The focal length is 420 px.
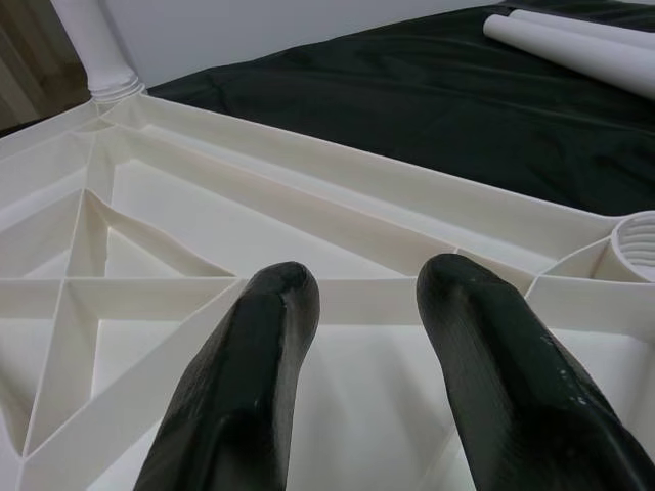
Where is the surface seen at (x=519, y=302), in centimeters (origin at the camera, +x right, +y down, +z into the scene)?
(3.2, 1.0, 7.2)

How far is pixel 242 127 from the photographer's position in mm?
281

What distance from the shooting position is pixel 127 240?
238 mm

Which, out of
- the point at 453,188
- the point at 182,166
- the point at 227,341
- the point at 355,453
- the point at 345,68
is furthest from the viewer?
the point at 345,68

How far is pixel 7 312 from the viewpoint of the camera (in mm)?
196

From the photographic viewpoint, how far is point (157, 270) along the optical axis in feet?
0.702

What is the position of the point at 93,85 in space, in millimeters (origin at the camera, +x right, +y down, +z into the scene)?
(-201, -135, 349)

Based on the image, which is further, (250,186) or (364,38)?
(364,38)

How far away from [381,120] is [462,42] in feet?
0.708

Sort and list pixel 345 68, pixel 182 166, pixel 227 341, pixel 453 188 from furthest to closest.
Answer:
pixel 345 68 → pixel 182 166 → pixel 453 188 → pixel 227 341

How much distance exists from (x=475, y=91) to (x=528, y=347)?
0.350 m

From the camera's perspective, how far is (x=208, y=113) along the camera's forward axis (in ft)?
0.977

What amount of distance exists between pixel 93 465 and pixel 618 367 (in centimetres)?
18.5

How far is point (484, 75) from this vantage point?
391mm

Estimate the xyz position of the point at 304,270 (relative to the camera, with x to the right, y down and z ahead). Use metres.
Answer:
(-0.006, 0.006, 0.093)

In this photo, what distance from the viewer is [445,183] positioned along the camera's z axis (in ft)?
0.685

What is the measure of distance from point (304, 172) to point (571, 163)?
172mm

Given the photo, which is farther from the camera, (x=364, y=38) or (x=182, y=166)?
(x=364, y=38)

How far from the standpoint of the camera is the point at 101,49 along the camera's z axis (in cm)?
34.5

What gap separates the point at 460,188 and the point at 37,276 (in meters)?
0.227

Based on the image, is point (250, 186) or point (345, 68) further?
point (345, 68)

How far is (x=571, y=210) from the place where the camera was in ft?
0.572

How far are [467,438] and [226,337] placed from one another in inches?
1.81
